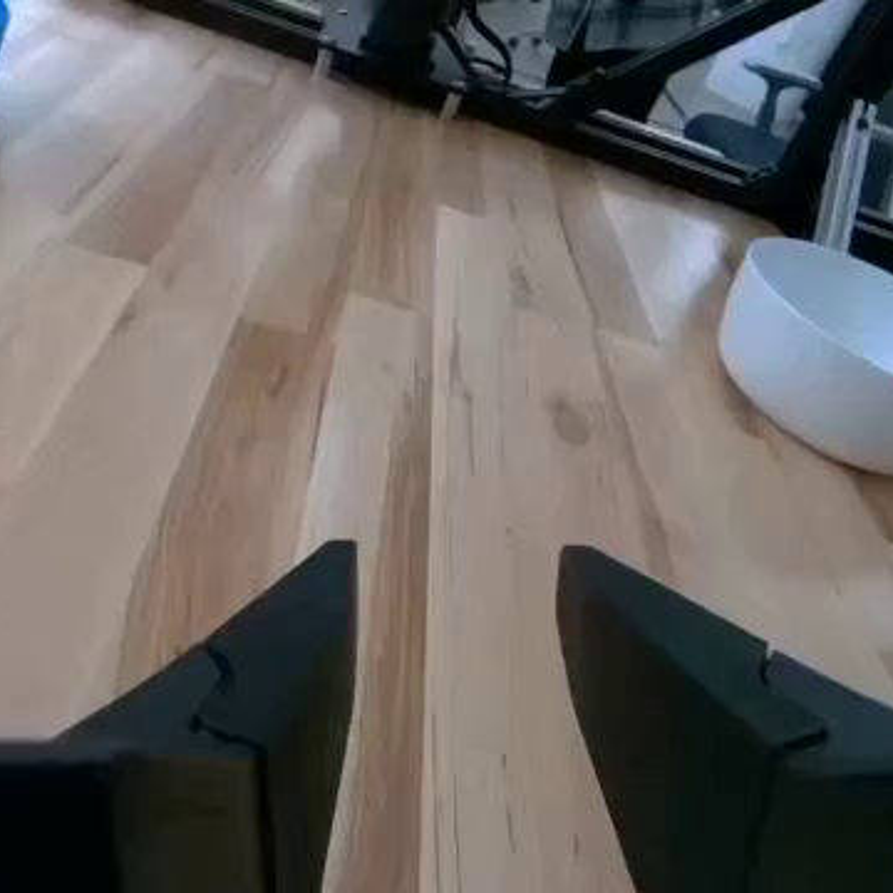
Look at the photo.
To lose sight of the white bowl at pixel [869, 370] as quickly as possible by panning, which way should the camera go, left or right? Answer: Left
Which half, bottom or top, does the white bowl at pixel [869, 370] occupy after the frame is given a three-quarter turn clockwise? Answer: Top
